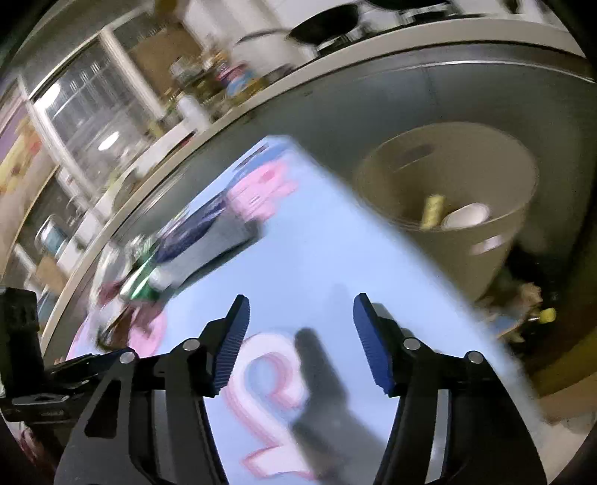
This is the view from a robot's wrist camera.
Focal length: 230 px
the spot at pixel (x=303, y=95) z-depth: 58 centimetres
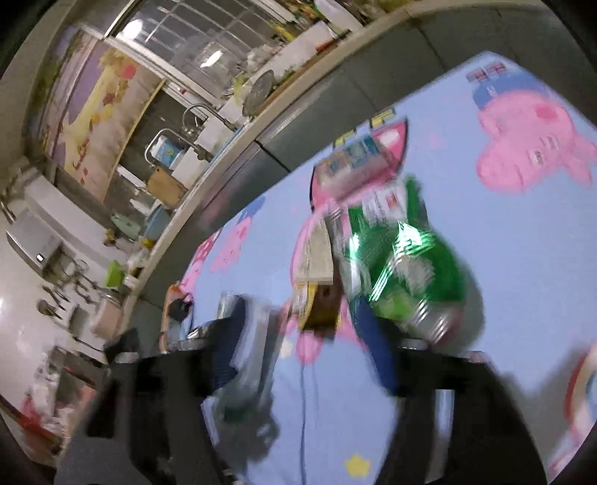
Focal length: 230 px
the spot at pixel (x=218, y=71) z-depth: 103 centimetres
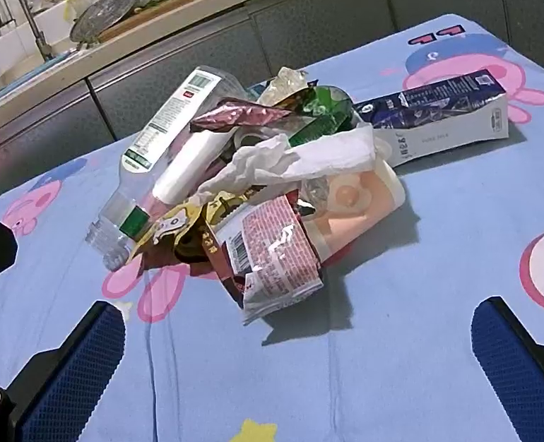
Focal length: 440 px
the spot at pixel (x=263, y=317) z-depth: 28 centimetres
